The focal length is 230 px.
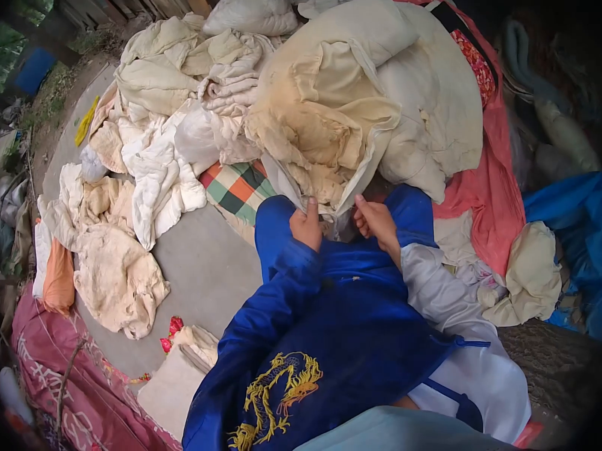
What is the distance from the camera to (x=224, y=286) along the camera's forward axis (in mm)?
1165

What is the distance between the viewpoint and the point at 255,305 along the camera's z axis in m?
0.461

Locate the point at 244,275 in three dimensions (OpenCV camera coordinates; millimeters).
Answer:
(-290, 261, 1148)

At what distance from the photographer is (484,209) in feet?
2.930

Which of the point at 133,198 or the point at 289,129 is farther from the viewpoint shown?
the point at 133,198

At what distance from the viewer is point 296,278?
0.470 meters

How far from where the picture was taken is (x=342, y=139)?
0.516m

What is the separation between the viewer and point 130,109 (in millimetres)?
1043

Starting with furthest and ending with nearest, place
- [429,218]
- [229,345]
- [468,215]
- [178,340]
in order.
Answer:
[178,340] → [468,215] → [429,218] → [229,345]

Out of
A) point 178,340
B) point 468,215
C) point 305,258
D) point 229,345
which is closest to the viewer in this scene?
point 229,345

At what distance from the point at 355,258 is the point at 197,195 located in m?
0.927

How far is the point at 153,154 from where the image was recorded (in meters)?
1.016

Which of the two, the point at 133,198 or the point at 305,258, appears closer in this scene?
the point at 305,258

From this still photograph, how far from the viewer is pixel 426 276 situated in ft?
1.335

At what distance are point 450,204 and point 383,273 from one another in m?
0.618

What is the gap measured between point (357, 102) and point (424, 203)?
1.098ft

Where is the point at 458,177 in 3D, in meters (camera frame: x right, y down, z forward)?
(0.754, -0.220, 0.894)

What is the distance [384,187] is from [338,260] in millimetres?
452

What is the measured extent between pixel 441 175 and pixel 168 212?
4.417 feet

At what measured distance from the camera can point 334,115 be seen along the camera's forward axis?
47.4 cm

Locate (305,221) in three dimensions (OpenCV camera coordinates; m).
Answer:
(0.010, -0.010, 0.497)

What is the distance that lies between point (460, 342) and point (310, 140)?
0.466m
